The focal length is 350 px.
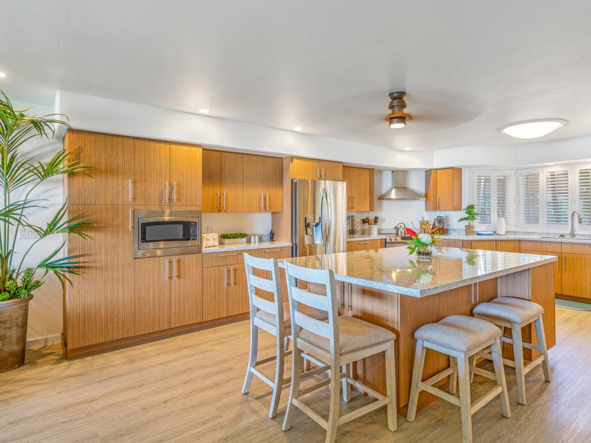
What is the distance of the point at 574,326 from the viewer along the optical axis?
364 cm

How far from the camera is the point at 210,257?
3.96 m

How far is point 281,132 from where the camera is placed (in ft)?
14.7

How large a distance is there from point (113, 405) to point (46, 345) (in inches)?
68.3

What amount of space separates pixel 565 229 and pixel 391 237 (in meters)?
2.73

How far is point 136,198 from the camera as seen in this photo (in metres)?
3.55

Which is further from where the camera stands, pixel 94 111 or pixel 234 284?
pixel 234 284

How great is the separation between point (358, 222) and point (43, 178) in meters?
4.46

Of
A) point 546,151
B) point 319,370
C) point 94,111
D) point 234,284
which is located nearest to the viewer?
point 319,370

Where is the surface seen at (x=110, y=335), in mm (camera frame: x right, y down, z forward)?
(-1740, 1078, 3411)

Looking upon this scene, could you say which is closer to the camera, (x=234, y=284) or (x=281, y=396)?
(x=281, y=396)

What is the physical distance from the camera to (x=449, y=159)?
5801 mm

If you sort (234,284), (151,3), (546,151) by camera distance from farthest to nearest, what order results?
(546,151) > (234,284) > (151,3)

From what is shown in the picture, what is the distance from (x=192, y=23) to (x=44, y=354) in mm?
3247

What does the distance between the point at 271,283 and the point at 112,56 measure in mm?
1930

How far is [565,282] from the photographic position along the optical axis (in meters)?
4.67

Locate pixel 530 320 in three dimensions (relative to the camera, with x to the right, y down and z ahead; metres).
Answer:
(1.63, 0.69, 2.29)

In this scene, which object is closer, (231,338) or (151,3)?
(151,3)

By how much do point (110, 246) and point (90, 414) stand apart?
1.54m

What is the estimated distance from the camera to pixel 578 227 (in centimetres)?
505

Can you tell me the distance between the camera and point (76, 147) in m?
3.28

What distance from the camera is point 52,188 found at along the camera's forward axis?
363 cm

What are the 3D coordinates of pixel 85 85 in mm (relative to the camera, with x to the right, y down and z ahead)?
(-1754, -1150, 3052)
